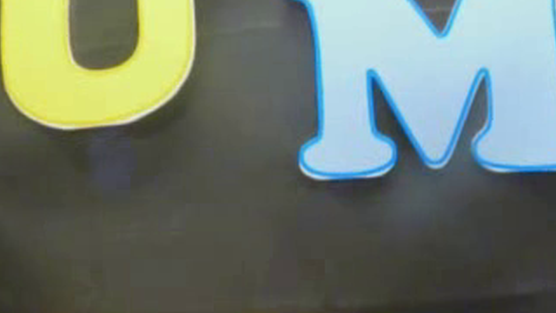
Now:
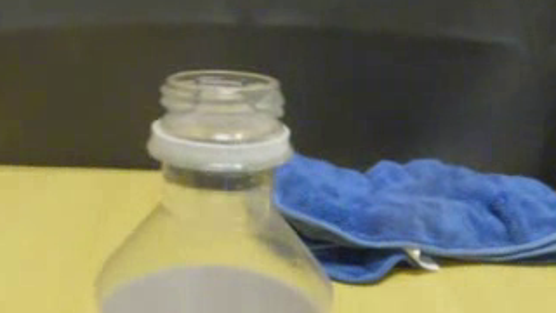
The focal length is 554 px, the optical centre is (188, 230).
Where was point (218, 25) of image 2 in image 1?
[307, 302]
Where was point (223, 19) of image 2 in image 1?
[311, 298]
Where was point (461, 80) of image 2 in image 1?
out of view
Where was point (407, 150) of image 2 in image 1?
out of view
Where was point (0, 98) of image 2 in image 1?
out of view
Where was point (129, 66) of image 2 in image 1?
out of view
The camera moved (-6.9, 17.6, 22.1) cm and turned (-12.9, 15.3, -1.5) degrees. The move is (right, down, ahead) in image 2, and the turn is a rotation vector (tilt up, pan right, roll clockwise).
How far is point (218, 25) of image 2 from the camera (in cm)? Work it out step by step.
Match in image 1: (307, 302)
Lens distortion: too large to triangulate
Depth ≈ 52.1 cm
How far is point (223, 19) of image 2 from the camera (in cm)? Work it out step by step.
Match in image 1: (311, 298)
Lens distortion: too large to triangulate
Depth ≈ 51.7 cm
